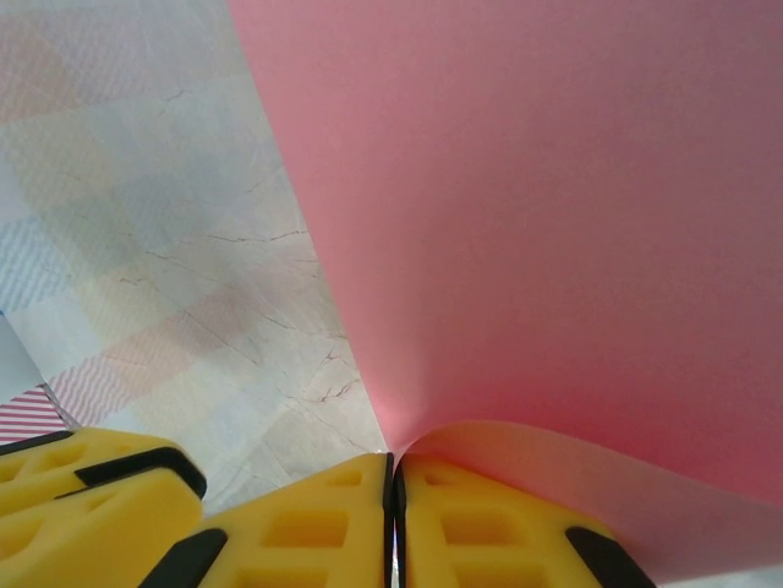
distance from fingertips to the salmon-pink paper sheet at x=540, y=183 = 6 cm
